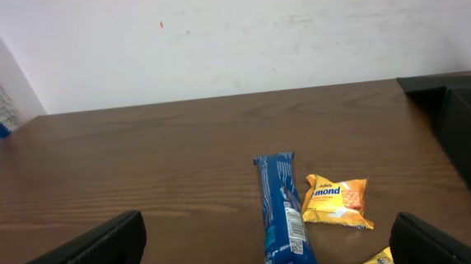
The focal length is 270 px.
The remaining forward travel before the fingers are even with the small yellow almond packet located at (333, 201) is 0.15 m.
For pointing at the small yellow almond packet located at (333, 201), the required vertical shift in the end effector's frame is down.
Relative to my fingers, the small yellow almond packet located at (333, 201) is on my right.
